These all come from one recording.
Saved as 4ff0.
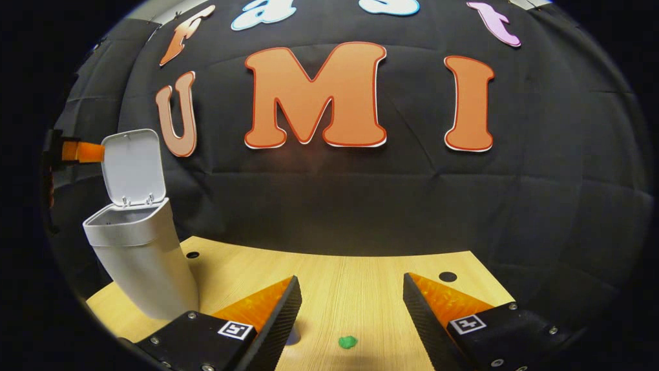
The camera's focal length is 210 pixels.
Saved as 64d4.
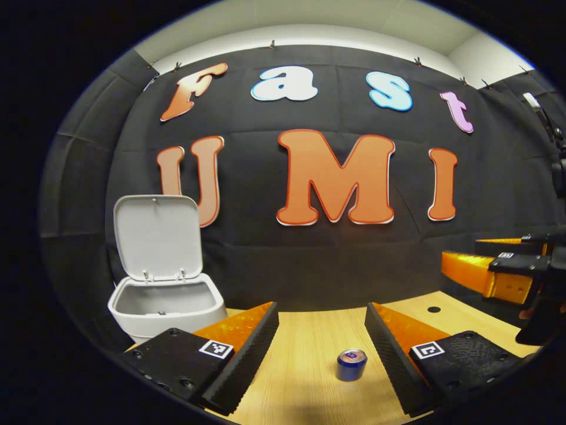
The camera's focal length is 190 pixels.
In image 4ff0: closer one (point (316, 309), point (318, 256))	point (316, 309)
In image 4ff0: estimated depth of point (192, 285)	346 mm
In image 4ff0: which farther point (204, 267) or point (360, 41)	point (204, 267)
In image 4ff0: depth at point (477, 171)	432 mm
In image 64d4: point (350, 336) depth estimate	451 mm
